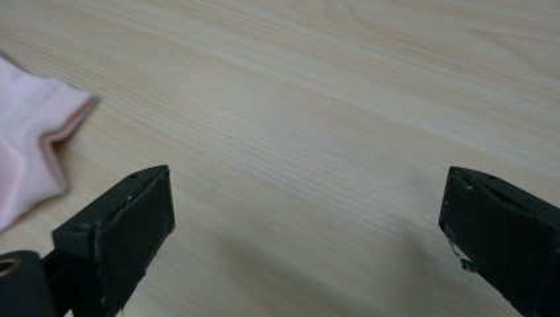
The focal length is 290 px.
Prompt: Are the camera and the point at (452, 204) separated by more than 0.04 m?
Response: Yes.

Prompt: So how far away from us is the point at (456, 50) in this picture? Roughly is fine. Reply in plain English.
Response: Roughly 0.15 m.

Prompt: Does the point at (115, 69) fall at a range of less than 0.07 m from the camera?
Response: No.

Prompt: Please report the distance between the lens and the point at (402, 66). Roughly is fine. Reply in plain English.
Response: About 0.15 m.

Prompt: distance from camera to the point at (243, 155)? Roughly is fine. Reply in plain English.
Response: Roughly 0.13 m from the viewpoint.

